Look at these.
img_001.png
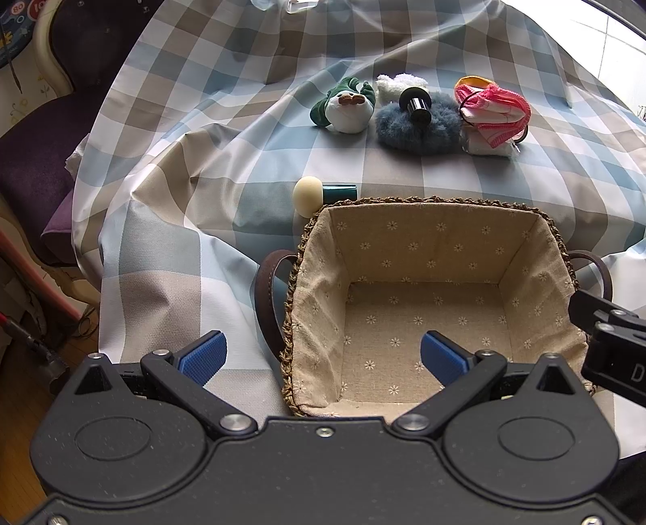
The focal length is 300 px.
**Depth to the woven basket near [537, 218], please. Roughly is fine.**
23 cm

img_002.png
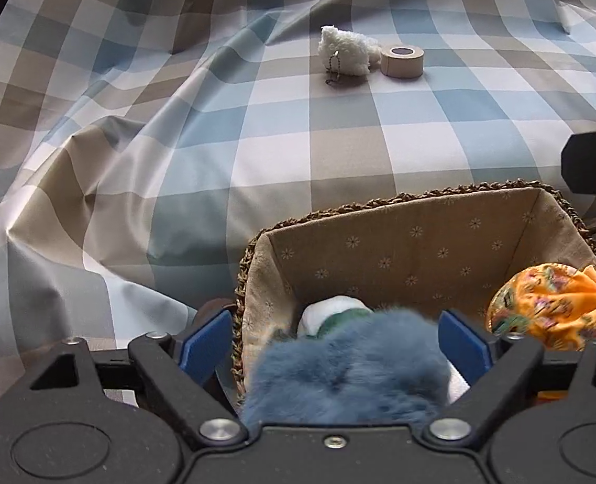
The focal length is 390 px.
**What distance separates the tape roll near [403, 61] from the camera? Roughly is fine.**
37 cm

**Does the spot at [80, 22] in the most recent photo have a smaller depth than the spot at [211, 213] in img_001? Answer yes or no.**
no

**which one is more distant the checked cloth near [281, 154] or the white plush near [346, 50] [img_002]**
the white plush

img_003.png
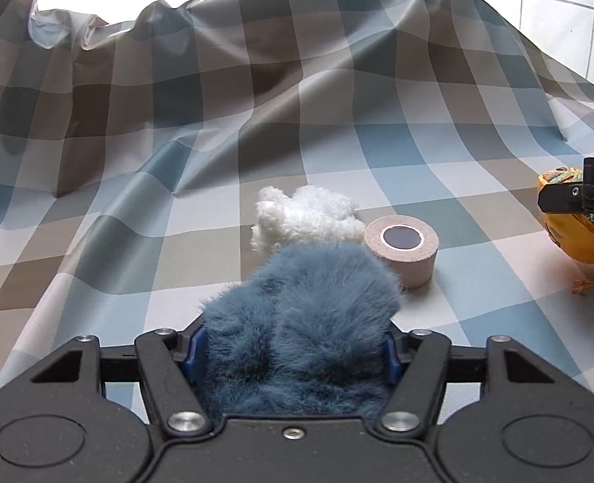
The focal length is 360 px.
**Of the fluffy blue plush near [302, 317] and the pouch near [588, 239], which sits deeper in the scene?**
the pouch

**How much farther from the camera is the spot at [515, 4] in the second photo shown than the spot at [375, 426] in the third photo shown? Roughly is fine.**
43 cm

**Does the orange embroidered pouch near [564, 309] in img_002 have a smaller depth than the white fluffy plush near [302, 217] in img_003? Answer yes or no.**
yes

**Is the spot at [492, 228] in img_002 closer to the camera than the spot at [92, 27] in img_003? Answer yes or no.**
yes

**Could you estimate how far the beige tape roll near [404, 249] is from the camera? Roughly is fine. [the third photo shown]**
22 cm

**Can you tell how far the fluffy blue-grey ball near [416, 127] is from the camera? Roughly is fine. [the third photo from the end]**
29 cm

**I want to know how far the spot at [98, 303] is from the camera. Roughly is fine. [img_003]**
21 cm

